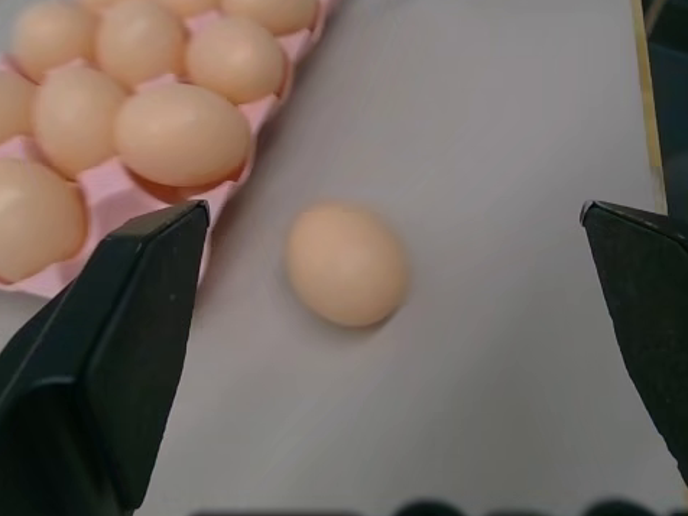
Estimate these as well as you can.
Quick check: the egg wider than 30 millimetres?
Yes
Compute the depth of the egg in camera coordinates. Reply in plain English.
182 millimetres.
